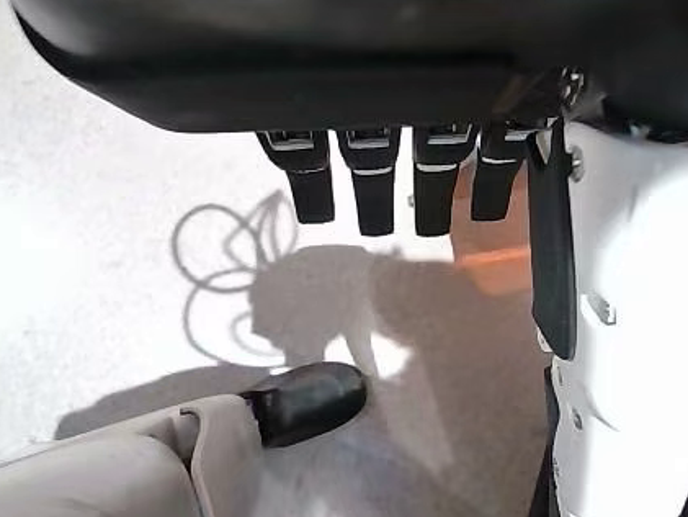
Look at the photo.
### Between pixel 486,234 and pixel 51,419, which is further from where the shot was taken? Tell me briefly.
Pixel 486,234, by depth.

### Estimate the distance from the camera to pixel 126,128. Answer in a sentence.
The depth is 53.5 cm.

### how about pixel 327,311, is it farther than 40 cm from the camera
yep

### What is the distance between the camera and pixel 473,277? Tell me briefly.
Maybe 53.2 cm.

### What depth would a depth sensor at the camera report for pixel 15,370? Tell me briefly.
Looks like 47.8 cm.

